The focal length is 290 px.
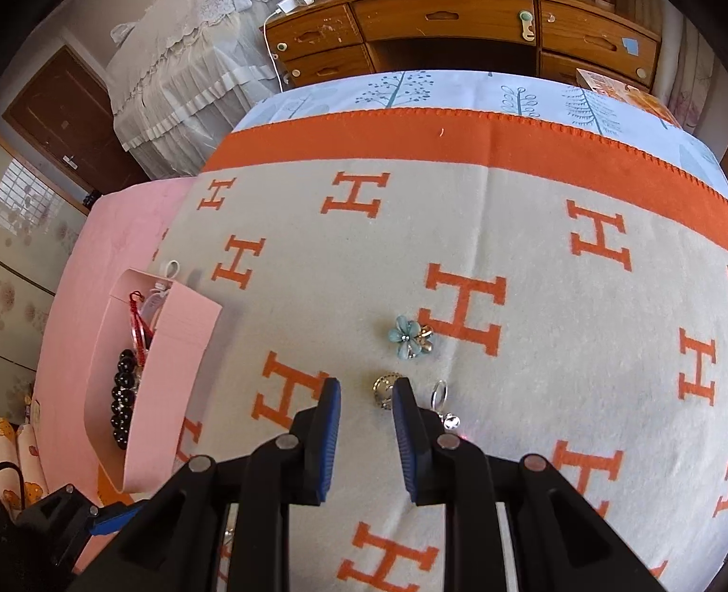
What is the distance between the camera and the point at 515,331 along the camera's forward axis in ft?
0.44

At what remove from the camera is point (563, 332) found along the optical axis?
0.12 metres

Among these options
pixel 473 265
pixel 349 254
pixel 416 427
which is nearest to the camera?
pixel 416 427

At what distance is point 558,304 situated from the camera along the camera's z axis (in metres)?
0.13

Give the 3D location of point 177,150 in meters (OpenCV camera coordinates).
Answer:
(-1.028, -0.825, 1.220)

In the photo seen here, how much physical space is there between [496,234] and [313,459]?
153mm

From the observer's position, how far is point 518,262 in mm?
148

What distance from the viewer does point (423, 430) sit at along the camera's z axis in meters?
0.08

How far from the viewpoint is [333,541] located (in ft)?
0.38

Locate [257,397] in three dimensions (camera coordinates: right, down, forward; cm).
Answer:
(-6.8, 6.3, 16.6)

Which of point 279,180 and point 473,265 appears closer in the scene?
point 473,265

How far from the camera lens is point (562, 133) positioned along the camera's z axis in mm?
172

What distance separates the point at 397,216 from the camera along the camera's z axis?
0.607 feet

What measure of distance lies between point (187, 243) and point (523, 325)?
0.30m

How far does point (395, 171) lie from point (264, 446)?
196 millimetres

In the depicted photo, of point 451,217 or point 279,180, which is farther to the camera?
point 279,180

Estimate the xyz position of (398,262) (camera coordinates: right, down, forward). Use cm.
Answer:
(2.1, -2.0, 17.1)

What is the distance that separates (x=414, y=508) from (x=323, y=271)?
0.492ft

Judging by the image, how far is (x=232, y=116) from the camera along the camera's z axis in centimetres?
97.2

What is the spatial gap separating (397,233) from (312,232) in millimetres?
63

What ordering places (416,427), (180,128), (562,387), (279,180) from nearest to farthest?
(416,427), (562,387), (279,180), (180,128)

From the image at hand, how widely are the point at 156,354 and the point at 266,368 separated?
0.08m

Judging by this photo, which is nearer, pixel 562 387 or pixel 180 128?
pixel 562 387
